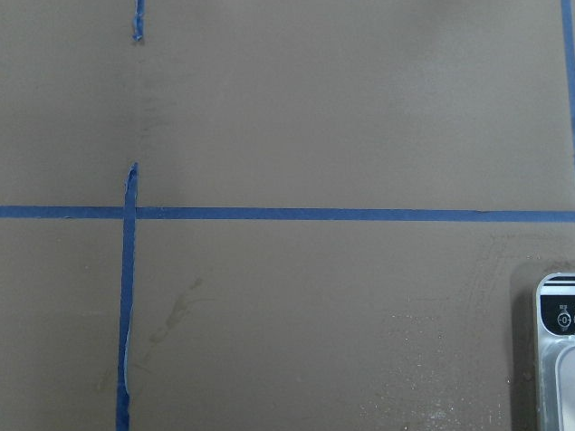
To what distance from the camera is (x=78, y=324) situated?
338 millimetres

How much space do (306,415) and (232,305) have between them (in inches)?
4.26

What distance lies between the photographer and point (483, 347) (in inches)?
14.26

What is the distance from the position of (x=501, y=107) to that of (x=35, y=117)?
409 mm

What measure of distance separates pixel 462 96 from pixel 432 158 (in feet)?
0.215

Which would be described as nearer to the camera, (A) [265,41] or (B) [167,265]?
(B) [167,265]

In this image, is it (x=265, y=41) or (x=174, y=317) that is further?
(x=265, y=41)

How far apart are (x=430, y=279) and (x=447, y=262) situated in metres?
0.022

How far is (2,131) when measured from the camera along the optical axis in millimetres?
350

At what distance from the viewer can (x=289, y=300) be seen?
35.3 centimetres

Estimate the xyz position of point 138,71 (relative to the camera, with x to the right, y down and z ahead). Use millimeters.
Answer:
(-129, -124, 364)

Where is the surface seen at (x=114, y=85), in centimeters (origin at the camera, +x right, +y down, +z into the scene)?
(-14.8, -11.1, 36.1)

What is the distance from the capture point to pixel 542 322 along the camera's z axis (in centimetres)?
34.9

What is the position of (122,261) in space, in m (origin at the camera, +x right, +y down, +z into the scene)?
(-0.135, 0.038, 0.346)

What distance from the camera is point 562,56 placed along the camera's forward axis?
1.303 feet

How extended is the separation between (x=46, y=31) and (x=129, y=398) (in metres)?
0.317

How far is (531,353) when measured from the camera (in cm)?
36.4

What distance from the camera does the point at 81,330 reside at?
338 mm

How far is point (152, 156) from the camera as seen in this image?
35.7 centimetres

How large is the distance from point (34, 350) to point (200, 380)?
0.133 metres

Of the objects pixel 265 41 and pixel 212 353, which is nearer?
pixel 212 353
